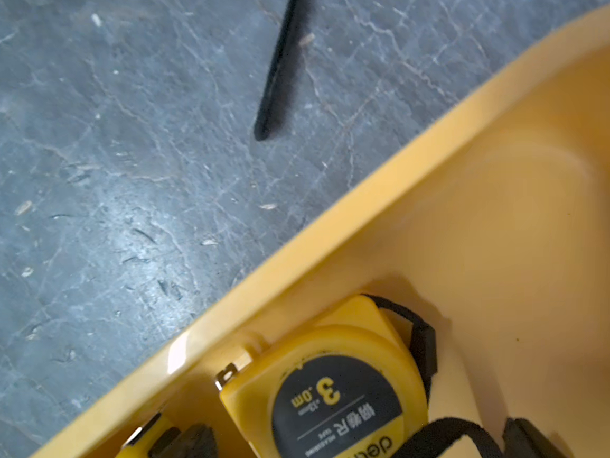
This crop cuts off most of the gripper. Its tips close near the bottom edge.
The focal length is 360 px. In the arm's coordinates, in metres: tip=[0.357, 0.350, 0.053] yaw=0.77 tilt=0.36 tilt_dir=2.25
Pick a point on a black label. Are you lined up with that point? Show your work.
Black label: pixel (334, 409)
Where the gripper would land: (357, 434)
Gap right in the image ≈ -0.006 m
Gap up in the image ≈ 0.006 m
Image right, in the arm's axes = (cos(yaw), sin(yaw)) = (cos(0.77), sin(0.77)) = (0.718, 0.696)
Image up, in the arm's axes = (-sin(yaw), cos(yaw)) = (-0.696, 0.718)
Move = gap right × image right + gap up × image up = -0.006 × (0.718, 0.696) + 0.006 × (-0.696, 0.718) = (-0.008, 0.000) m
Target = tip + move = (0.357, 0.350) + (-0.008, 0.000) = (0.349, 0.350) m
Length of the move = √((-0.008)² + 0.000²) = 0.008 m
Lined up (within 0.02 m)? 0.008 < 0.02, so yes
